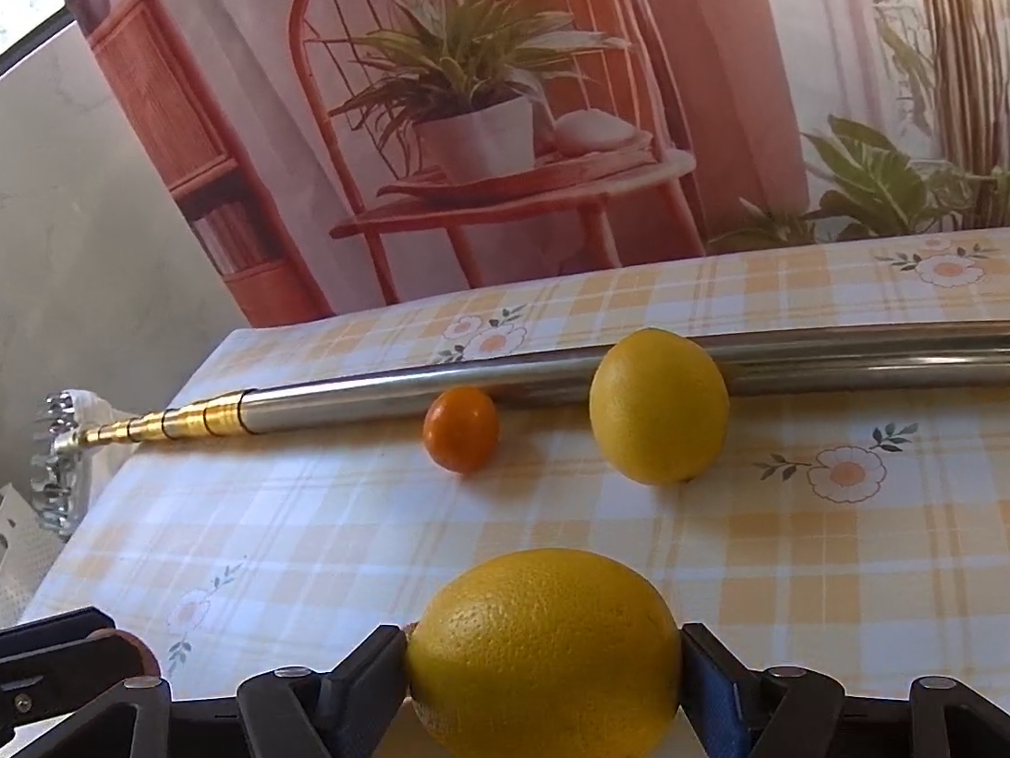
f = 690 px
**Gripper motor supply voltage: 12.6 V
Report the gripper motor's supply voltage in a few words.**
12.6 V

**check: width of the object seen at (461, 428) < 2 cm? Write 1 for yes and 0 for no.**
0

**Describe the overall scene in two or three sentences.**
A gripper is at work over a table covered with a yellow-and-white checked, flowered cloth, with yellow fruit and a small orange fruit in view. A shiny metal pole with gold-coloured sections at one end lies across the table. Behind it is a backdrop showing a potted plant on a reddish chair.

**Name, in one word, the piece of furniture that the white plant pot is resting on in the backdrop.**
Chair

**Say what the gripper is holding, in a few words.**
A yellow, lemon-like fruit

